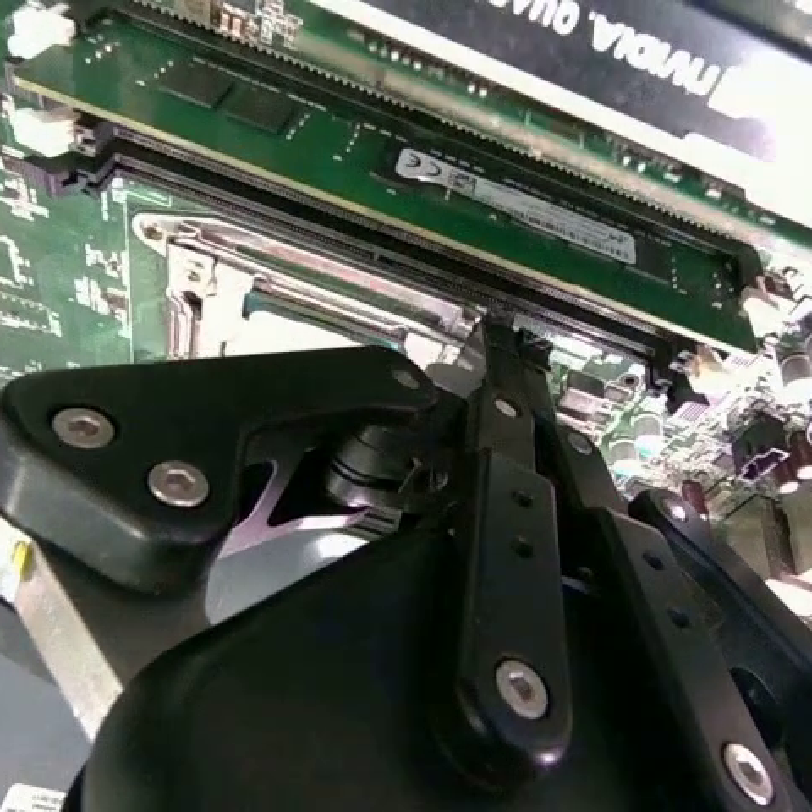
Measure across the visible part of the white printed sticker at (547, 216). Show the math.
Real size ≈ 4.8 cm
Endpoints: (396, 159), (637, 250)
Size in the image = √((637 − 396)² + (250 − 159)²) = 258 px
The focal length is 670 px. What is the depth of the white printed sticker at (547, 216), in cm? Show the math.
Distance from the camera = focal length × real size ÷ size in the image = 670 × 4.8 ÷ 258 = 12.5 cm
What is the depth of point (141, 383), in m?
0.082
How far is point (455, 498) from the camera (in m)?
0.095
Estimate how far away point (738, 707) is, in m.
0.072
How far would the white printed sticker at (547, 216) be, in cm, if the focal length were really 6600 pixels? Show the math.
Distance from the camera = focal length × real size ÷ size in the image = 6600 × 4.8 ÷ 258 = 122.8 cm
